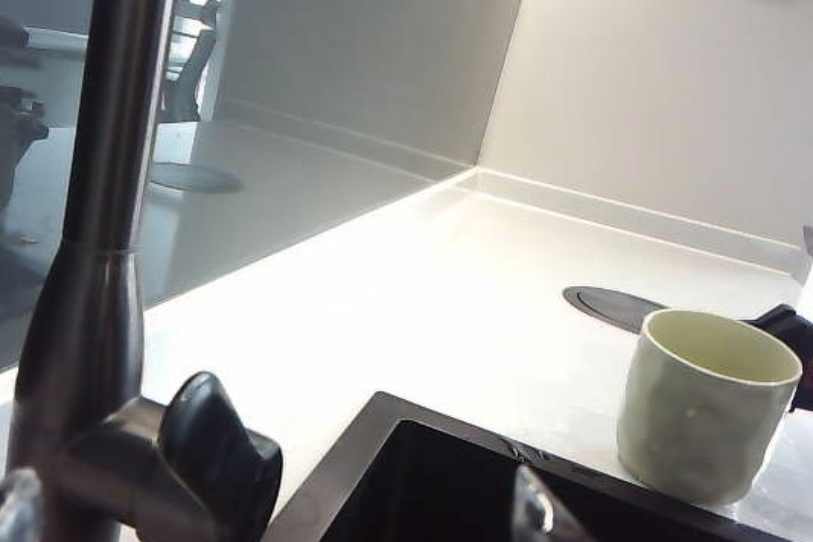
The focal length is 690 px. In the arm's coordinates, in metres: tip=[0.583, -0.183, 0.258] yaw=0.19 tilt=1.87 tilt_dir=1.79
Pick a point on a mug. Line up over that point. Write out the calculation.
Mug: at (705, 407)
Where the gripper would land: below the image
Error right in the image ≈ 0.240 m
Error up in the image ≈ 0.297 m
Image right, in the arm's axes = (cos(yaw), sin(yaw)) = (cos(0.19), sin(0.19)) = (0.982, 0.189)
Image up, in the arm's axes = (-sin(yaw), cos(yaw)) = (-0.189, 0.982)
Move = error right × image right + error up × image up = 0.240 × (0.982, 0.189) + 0.297 × (-0.189, 0.982) = (0.180, 0.337) m
New position = tip + move = (0.583, -0.183) + (0.180, 0.337) = (0.763, 0.154) m
Length of the move = √(0.180² + 0.337²) = 0.382 m
Lined up already (within 0.02 m)? 0.382 ≥ 0.02, so no
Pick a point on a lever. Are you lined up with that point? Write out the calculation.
Lever: at (206, 471)
Where the gripper would land: below the image
Error right in the image ≈ -0.020 m
Error up in the image ≈ 0.072 m
Image right, in the arm's axes = (cos(yaw), sin(yaw)) = (cos(0.19), sin(0.19)) = (0.982, 0.189)
Image up, in the arm's axes = (-sin(yaw), cos(yaw)) = (-0.189, 0.982)
Move = error right × image right + error up × image up = -0.020 × (0.982, 0.189) + 0.072 × (-0.189, 0.982) = (-0.033, 0.067) m
New position = tip + move = (0.583, -0.183) + (-0.033, 0.067) = (0.550, -0.116) m
Length of the move = √((-0.033)² + 0.067²) = 0.075 m
Lined up (within 0.02 m)? 0.075 ≥ 0.02, so no
